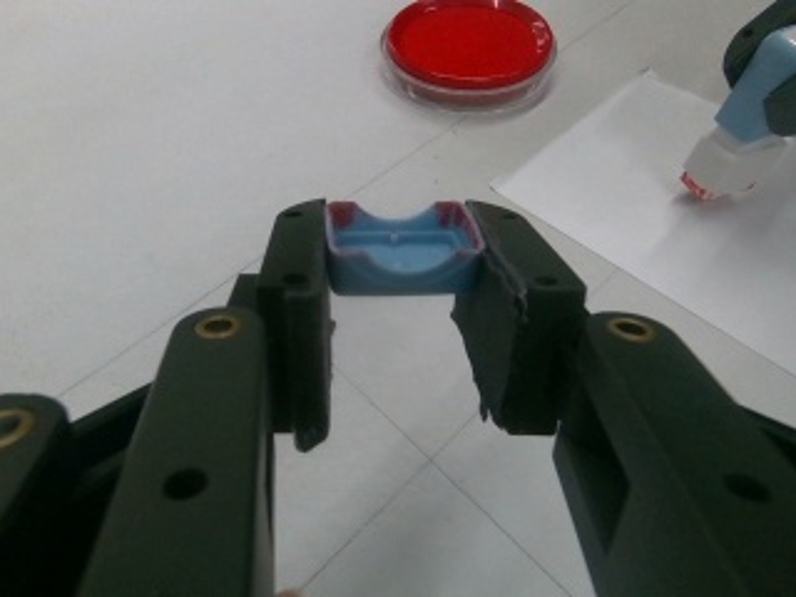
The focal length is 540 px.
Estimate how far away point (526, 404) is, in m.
0.09
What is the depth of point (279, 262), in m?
0.09
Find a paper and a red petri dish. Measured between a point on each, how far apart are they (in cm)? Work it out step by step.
Paper: pixel (767, 259), depth ~ 18.5 cm
Red petri dish: pixel (468, 48), depth ~ 24.3 cm
Offset in the image plane ~ 13.5 cm
Depth offset = 24.3 - 18.5 = 5.8 cm
Total distance = sqrt(offset in the image plane**2 + depth offset**2) = sqrt(13.5**2 + 5.8**2) = 14.7 cm
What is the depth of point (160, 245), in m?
0.20
